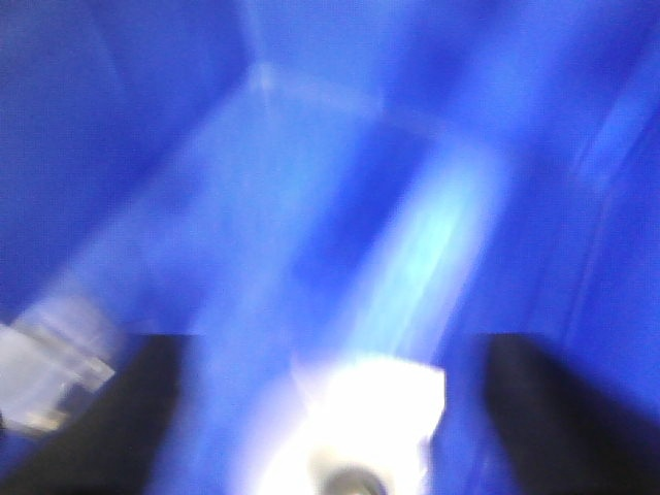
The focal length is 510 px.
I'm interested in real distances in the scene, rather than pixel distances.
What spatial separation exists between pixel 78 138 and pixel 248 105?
159mm

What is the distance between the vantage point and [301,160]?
0.400 metres

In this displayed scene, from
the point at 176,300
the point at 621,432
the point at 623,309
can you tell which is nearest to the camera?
the point at 621,432

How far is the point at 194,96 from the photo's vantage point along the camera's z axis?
37.9 cm

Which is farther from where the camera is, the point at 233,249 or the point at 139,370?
the point at 233,249

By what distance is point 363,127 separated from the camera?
41.3cm

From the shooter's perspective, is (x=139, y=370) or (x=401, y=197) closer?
(x=139, y=370)

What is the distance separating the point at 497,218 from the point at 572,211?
5.1cm

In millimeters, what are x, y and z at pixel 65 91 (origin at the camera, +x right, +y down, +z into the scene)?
(-149, -79, 289)

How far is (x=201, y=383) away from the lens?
30.1 centimetres

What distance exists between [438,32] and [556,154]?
0.400 ft

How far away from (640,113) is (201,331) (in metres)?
0.308

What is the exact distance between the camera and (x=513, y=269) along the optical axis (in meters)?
0.333

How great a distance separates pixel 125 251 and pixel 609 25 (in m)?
0.328

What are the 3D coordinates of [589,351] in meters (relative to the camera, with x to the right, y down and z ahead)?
(0.138, 0.064, 0.273)

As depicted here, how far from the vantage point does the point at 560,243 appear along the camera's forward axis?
342 mm

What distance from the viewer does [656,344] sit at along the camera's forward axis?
0.205m

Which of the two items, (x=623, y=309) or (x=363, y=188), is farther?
(x=363, y=188)

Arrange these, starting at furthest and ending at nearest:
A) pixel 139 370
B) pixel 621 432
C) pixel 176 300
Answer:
pixel 176 300 → pixel 139 370 → pixel 621 432

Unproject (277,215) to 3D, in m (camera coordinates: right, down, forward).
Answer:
(-0.037, -0.012, 0.365)

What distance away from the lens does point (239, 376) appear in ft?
0.962

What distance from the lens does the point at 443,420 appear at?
0.278 metres

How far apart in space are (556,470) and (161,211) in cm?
33.4
